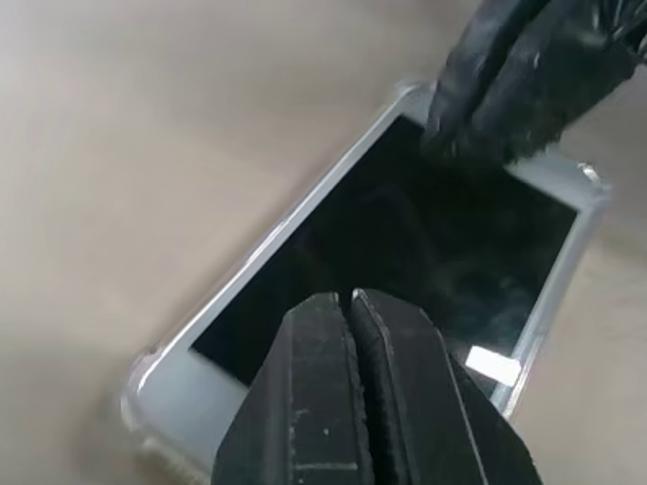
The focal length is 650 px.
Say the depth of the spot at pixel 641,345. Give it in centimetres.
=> 14.2 centimetres
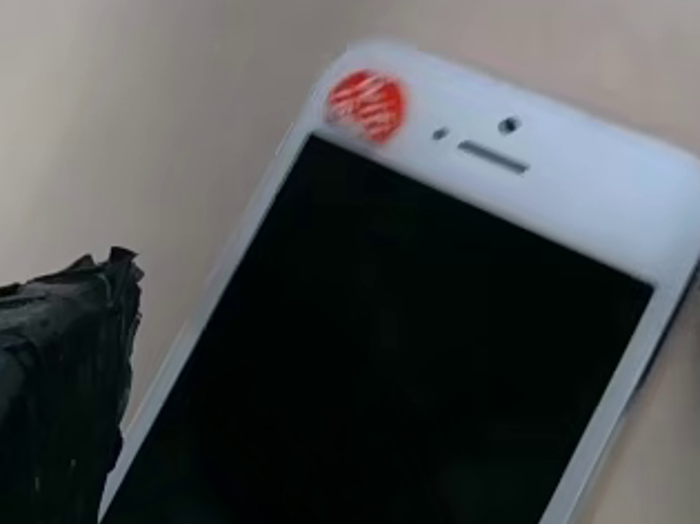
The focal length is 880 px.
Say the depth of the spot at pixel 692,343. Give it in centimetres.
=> 10.8 centimetres
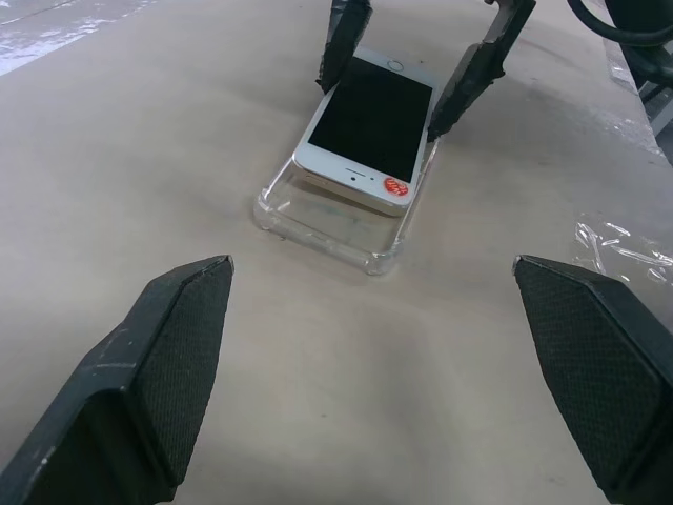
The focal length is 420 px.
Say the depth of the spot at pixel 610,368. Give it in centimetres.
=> 6.6 centimetres
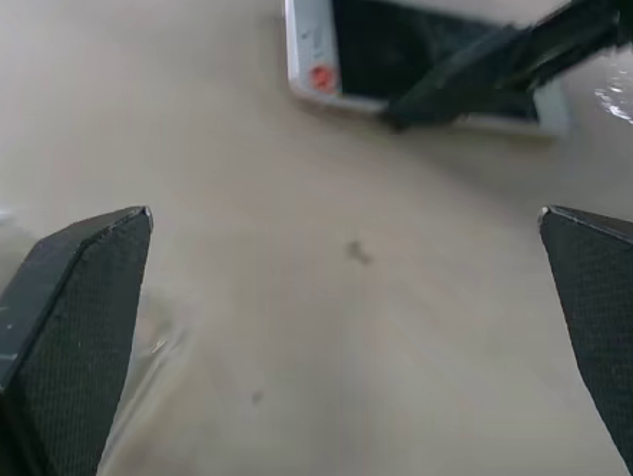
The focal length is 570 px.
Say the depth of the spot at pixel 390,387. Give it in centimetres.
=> 14.0 centimetres
